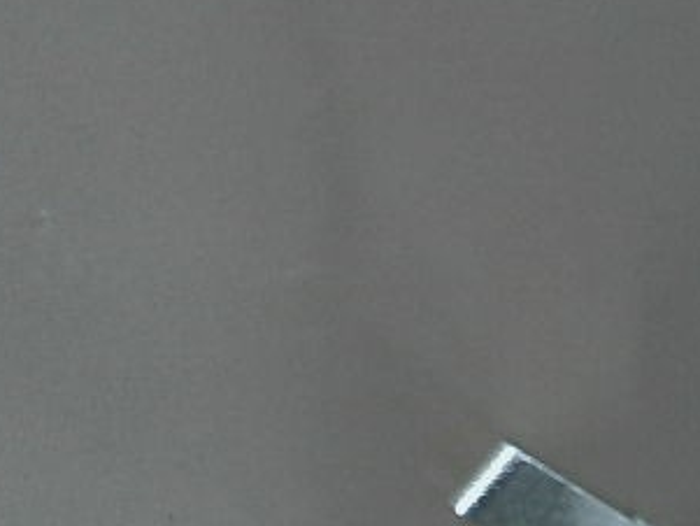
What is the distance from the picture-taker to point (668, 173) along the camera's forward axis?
0.663 feet

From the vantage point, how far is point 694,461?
20.5 centimetres

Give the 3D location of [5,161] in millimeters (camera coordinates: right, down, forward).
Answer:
(-67, -20, 214)

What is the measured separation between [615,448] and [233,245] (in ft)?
0.27

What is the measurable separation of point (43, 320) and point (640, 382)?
117mm

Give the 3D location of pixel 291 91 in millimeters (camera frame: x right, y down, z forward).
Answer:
(-11, -33, 208)

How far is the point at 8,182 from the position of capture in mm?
215

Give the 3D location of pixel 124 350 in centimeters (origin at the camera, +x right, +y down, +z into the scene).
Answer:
(-4.4, 1.7, 21.5)

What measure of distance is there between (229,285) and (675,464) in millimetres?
93

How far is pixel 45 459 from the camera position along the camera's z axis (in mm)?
218

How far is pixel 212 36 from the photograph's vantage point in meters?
0.21

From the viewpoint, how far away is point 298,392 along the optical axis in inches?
8.34

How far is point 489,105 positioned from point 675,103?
3.5 centimetres

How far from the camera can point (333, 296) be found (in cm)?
21.0

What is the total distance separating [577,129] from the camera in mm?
203

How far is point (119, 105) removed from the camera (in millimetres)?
211

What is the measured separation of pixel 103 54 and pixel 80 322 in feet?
0.17

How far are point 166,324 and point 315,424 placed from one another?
35 mm
